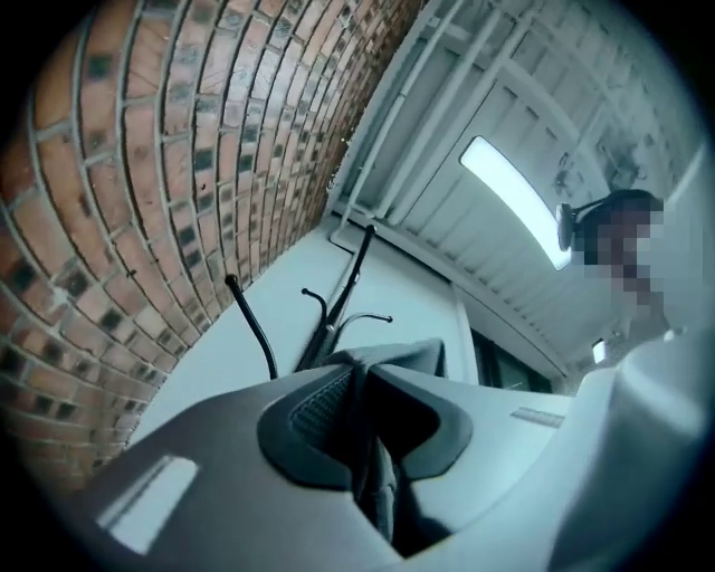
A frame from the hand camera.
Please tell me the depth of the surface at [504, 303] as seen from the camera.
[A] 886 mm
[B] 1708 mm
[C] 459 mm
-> B
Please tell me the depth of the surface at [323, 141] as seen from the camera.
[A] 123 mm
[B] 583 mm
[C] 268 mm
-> B
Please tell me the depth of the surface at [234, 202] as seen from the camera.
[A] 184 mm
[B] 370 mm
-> B
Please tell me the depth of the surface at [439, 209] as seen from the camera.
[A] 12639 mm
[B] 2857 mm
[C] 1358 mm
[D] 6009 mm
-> C
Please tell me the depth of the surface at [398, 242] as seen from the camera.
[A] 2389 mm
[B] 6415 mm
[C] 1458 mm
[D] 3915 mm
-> C
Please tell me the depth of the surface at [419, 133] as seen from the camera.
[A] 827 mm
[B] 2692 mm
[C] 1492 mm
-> A
